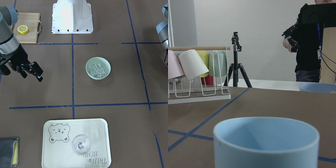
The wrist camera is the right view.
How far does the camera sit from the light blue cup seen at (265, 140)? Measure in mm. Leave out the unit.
176
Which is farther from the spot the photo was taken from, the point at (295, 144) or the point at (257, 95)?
point at (257, 95)
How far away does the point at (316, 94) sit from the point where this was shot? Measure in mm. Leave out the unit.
588
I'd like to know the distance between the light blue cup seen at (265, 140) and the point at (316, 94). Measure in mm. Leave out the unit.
466
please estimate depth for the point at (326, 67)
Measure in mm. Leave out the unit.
1132
